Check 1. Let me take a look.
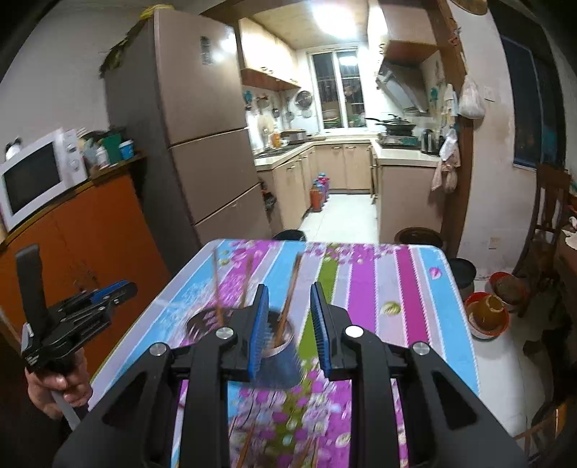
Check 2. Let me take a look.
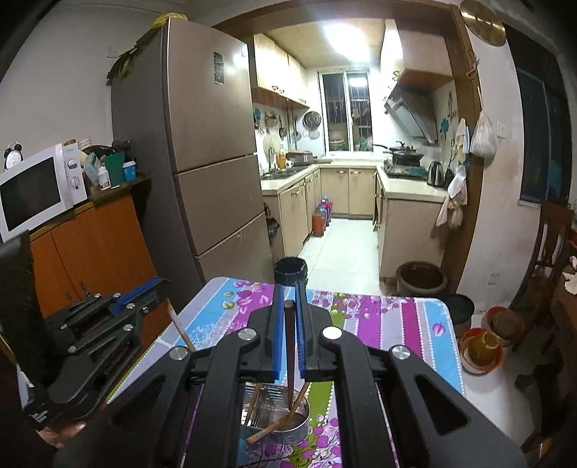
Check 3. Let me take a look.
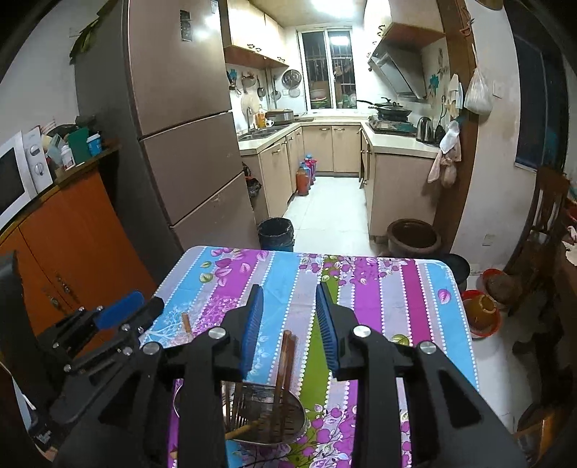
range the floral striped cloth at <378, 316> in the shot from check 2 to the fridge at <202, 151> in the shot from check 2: 87 centimeters
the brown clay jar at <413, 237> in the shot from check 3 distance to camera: 141 centimeters
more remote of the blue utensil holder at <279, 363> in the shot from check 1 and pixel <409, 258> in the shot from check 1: pixel <409, 258> in the shot from check 1
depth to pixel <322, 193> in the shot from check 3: 259 centimeters
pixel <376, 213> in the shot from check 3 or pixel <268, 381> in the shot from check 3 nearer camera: pixel <268, 381> in the shot from check 3
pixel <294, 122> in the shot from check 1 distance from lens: 313 centimeters
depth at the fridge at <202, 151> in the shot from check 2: 81 centimeters
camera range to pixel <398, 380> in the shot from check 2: 5 centimeters
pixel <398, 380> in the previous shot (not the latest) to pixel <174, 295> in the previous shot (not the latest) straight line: 128 centimeters
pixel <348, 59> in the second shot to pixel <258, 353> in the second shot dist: 339 centimeters
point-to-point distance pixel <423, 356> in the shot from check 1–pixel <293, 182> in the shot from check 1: 215 centimeters
